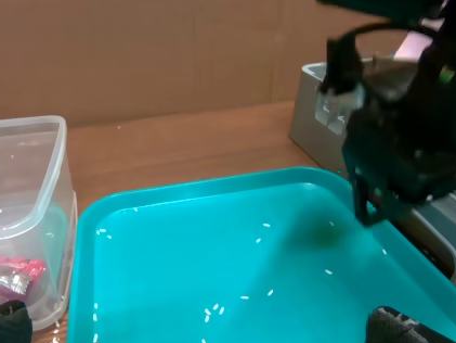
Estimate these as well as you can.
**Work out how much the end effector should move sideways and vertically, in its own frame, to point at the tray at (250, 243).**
right 5.0cm; down 12.1cm

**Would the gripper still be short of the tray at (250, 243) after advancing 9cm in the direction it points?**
yes

